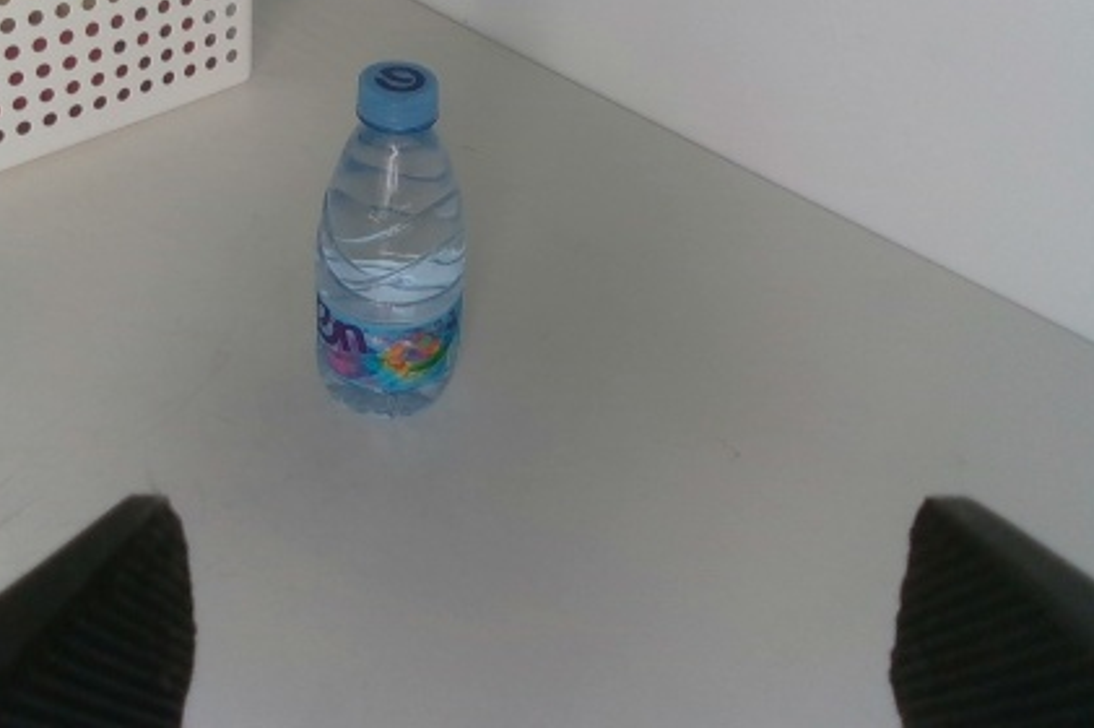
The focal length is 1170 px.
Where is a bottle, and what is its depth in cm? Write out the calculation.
Location: (391, 230)
Edge pixels: (318, 239), (463, 239)
Size in pixels = 463 − 318 = 145 px
Real size ≈ 5.9 cm
Depth = focal length × real size ÷ size in pixels = 1170 × 5.9 ÷ 145 = 47.6 cm
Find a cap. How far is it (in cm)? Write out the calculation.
Location: (396, 81)
Edge pixels: (359, 97), (437, 97)
Size in pixels = 437 − 359 = 78 px
Real size ≈ 2.9 cm
Depth = focal length × real size ÷ size in pixels = 1170 × 2.9 ÷ 78 = 43.5 cm
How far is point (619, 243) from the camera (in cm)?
64.6
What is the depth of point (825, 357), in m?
0.581
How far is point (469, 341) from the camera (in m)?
0.572
